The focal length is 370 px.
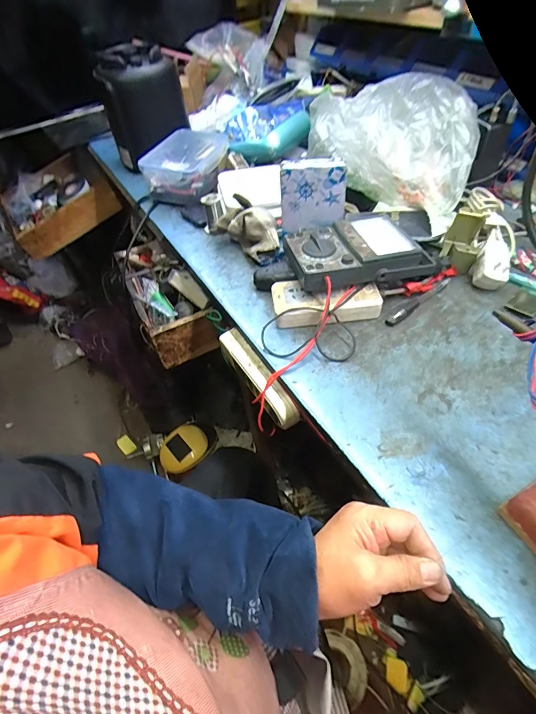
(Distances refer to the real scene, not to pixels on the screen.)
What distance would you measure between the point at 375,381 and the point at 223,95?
101.2 cm

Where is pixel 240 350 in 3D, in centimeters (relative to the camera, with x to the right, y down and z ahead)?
(-4.0, -1.0, 55.2)

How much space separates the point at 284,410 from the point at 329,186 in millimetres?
335

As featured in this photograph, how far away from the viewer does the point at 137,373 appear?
1414 millimetres

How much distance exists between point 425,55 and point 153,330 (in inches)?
32.60

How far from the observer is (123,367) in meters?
1.416

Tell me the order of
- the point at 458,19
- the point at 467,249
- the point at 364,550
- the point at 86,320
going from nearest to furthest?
the point at 364,550, the point at 467,249, the point at 458,19, the point at 86,320

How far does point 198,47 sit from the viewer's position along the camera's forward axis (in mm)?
1088

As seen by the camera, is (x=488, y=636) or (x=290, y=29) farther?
(x=290, y=29)

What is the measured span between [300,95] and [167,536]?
1.041 m

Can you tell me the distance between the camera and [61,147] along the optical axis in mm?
1187

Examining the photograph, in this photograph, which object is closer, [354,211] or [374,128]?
[374,128]

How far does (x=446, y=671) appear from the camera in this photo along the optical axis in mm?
867

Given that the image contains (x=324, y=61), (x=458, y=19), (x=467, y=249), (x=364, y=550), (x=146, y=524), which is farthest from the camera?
(x=324, y=61)

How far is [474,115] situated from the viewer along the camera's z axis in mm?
574

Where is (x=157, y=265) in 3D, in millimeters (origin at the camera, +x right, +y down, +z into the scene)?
(-245, -203, 828)

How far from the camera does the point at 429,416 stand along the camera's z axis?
0.423m

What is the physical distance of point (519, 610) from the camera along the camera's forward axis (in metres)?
0.300

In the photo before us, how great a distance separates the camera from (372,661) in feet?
2.980

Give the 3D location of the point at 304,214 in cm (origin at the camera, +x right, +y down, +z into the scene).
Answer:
(5.7, -22.6, 59.1)

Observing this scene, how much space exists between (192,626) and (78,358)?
1556 mm

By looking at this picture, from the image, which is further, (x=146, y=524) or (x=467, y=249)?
(x=467, y=249)

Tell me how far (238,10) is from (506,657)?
1725 mm
